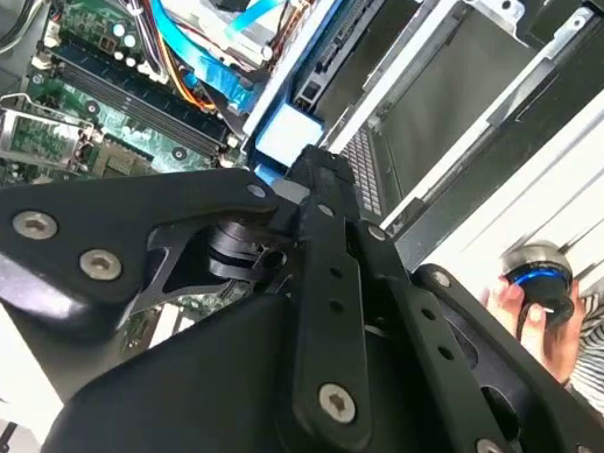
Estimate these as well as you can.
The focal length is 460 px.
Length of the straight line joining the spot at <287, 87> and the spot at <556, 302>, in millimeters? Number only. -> 337
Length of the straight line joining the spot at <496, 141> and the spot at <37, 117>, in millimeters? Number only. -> 318
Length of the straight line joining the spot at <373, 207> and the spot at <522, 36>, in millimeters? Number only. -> 121
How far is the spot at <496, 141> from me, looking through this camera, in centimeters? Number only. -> 18.7
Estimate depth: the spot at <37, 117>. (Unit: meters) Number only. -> 0.337
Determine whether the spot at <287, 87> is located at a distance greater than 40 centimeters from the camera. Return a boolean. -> false
